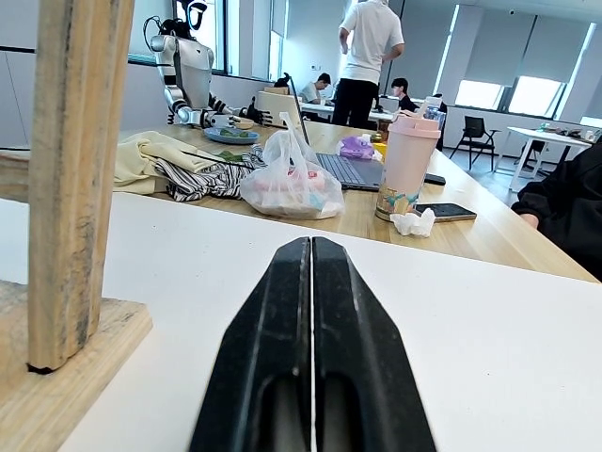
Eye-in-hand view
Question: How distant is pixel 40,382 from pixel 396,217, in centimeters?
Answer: approximately 44.4 centimeters

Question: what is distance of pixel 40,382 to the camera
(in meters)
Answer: approximately 0.152 meters

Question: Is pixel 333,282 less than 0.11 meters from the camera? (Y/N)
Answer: Y

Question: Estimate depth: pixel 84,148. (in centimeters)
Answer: approximately 12.9 centimeters

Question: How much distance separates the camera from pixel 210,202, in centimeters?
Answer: approximately 49.3 centimeters

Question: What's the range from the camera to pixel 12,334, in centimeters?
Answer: approximately 17.6 centimeters

